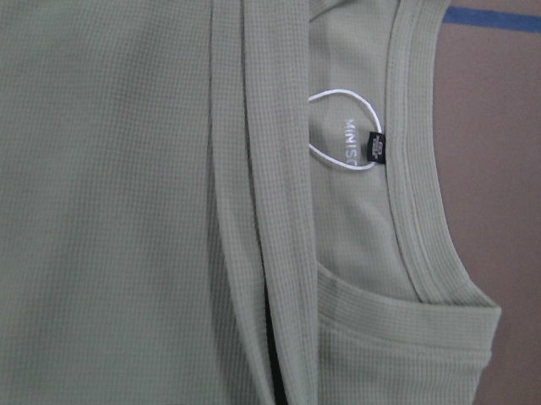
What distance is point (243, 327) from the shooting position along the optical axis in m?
0.169

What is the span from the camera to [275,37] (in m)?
0.192

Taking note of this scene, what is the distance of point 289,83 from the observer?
0.615 feet

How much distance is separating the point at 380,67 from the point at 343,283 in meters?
0.108

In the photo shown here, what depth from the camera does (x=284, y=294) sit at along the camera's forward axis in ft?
0.557

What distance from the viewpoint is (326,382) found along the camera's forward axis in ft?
0.570

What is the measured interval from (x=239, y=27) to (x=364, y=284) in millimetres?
138

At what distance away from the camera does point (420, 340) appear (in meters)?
0.180

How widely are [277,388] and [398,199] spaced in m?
0.102

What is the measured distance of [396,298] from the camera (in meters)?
0.183

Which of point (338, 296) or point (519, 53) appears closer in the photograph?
point (338, 296)

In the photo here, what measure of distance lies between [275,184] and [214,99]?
0.051 metres

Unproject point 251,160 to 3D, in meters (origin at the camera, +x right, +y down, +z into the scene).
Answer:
(-0.009, -0.019, 0.183)

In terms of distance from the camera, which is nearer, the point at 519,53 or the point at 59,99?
the point at 59,99

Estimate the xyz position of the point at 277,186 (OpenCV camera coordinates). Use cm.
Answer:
(0.3, -0.7, 17.6)

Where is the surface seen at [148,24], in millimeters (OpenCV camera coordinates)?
(-59, -85, 187)

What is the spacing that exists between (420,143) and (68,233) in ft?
0.549

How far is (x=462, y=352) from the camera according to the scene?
7.10 inches

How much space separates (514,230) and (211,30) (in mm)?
178

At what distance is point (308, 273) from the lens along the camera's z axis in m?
0.173

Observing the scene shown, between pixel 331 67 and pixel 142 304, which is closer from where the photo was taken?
pixel 142 304
